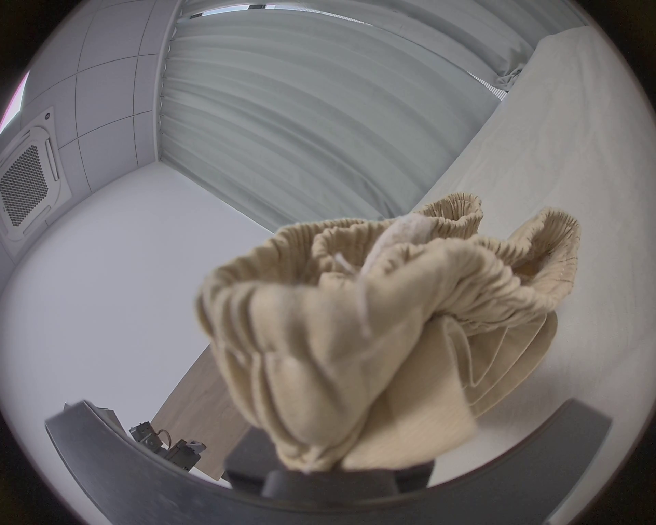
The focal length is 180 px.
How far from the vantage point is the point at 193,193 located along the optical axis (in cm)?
136.4

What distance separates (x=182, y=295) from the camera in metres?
0.86

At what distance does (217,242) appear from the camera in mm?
1186

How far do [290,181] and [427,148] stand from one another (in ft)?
2.81

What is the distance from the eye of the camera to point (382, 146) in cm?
79.5

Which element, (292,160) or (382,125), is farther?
(292,160)

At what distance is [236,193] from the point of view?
4.298 feet

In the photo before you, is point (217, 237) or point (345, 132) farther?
point (217, 237)

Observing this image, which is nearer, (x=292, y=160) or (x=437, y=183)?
(x=437, y=183)

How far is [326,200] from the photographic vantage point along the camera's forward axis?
44.19 inches

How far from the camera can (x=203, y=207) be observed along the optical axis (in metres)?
1.31

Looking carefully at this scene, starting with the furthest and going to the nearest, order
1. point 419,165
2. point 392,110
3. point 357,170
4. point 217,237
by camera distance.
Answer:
point 217,237 > point 357,170 > point 419,165 > point 392,110

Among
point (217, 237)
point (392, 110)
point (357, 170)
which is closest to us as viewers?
point (392, 110)

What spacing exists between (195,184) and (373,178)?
1.69m

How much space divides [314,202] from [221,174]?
0.87 meters

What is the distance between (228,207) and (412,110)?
153.7 cm

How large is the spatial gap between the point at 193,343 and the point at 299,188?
3.696ft

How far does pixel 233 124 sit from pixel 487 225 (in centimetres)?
150.9

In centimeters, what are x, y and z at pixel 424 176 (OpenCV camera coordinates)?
(51.5, -45.9, 81.0)

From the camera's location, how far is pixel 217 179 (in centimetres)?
128.9

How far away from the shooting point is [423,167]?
783 mm

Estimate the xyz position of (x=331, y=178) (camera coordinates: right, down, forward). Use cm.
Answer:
(3.0, -51.0, 100.9)

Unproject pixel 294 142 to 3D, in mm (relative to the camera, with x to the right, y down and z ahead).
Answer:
(-199, -731, 941)
